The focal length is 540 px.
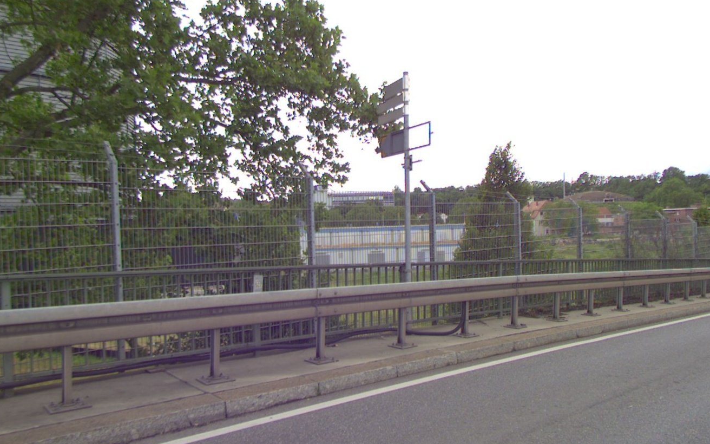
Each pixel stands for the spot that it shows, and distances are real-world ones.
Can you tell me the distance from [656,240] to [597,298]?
11.8 ft

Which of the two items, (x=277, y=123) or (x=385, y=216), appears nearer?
(x=385, y=216)

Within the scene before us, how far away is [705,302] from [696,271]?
1.46 metres

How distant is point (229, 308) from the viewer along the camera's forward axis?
520 centimetres

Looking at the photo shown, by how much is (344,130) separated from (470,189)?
2.92m

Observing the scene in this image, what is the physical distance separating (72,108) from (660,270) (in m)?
12.1

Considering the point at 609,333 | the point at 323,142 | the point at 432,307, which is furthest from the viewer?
the point at 323,142

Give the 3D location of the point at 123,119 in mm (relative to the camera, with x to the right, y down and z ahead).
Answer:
(-3515, -1500, 8077)

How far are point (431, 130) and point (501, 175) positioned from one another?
748 centimetres

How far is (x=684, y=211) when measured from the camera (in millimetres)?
16474

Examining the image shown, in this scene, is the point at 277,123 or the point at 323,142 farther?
the point at 323,142

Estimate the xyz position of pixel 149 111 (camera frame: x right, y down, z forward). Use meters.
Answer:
(-3.03, -1.56, 7.83)

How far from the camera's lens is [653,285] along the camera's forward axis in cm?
1405

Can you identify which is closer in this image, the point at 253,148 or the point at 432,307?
the point at 432,307

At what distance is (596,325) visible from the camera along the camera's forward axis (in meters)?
9.09

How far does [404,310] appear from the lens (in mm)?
6942

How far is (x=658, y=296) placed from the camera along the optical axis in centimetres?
1368

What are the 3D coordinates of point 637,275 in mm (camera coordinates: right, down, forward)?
(6000, 1103, 11629)

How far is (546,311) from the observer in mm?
10350

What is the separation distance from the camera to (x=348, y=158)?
10.5 m

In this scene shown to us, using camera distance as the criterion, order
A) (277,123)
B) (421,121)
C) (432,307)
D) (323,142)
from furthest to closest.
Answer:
1. (323,142)
2. (277,123)
3. (432,307)
4. (421,121)

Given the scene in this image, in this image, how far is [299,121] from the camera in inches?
424

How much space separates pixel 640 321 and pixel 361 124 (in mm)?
6368
